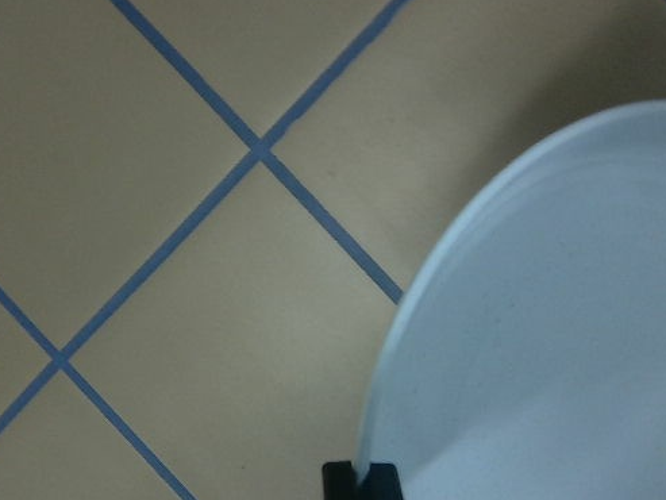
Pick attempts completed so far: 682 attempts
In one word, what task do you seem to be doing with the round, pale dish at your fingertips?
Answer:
Grasping
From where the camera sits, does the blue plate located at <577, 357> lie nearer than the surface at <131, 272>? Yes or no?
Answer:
yes
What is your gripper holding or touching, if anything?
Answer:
The rim of a pale, round dish
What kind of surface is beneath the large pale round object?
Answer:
Beige tiles with blue lines
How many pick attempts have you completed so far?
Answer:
682 attempts
